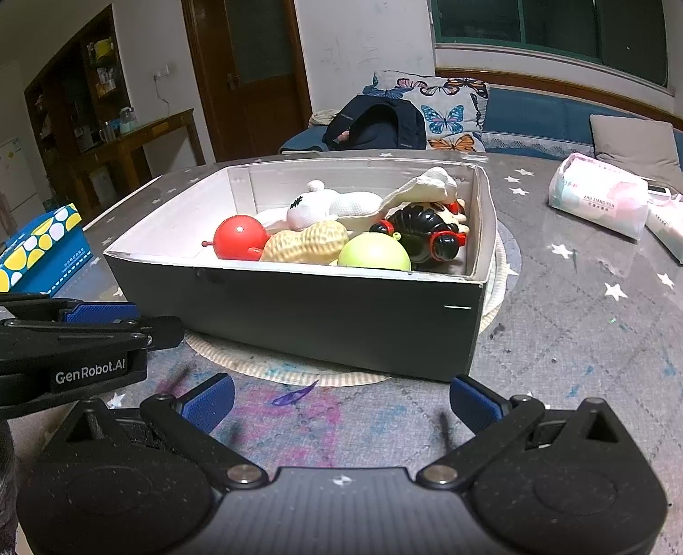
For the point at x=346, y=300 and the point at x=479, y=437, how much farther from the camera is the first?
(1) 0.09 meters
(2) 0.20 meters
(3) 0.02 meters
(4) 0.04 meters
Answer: (1) 0.09 meters
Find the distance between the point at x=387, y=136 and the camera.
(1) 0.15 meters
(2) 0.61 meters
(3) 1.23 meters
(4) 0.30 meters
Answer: (3) 1.23 meters
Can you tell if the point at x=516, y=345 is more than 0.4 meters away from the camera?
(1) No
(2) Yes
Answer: (1) No
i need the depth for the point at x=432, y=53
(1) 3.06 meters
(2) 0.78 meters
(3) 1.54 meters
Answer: (3) 1.54 meters
